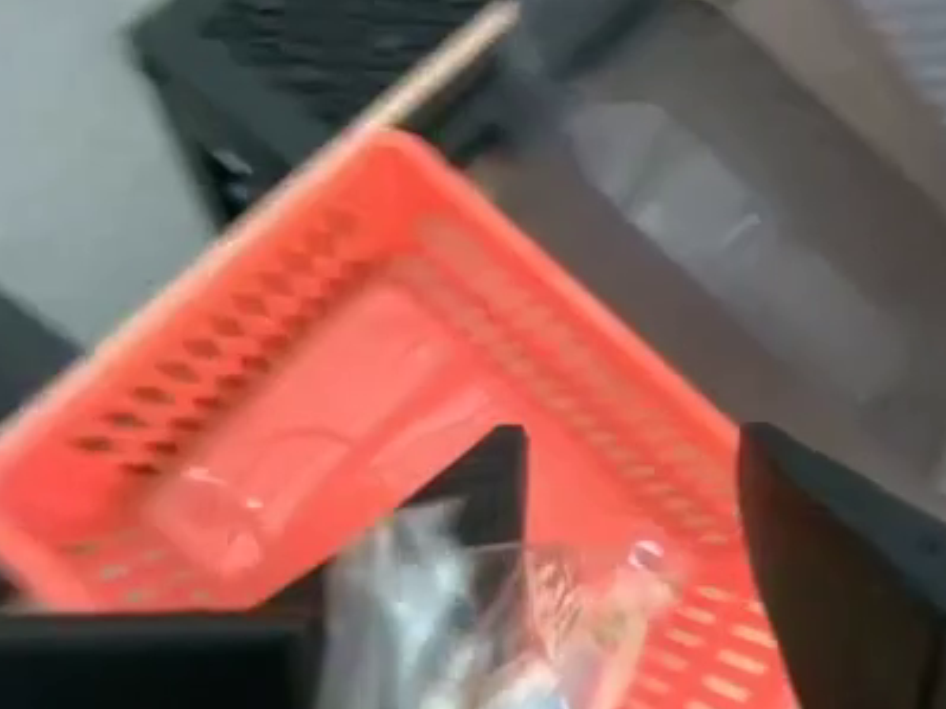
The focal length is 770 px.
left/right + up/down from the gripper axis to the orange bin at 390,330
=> left: 0.056 m, then down: 0.020 m
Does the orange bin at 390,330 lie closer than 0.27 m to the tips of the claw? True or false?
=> true
